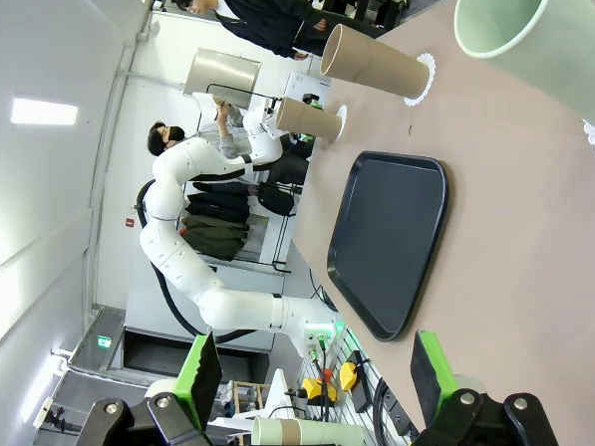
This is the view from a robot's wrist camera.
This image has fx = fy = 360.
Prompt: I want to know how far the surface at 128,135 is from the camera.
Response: That's 387.7 cm.

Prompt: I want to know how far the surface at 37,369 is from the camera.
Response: That's 270.9 cm.

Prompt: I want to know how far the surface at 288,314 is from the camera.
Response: That's 98.6 cm.

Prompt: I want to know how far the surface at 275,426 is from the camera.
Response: That's 68.3 cm.

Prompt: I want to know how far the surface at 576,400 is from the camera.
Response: That's 19.3 cm.

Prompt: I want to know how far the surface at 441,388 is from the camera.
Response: That's 9.7 cm.

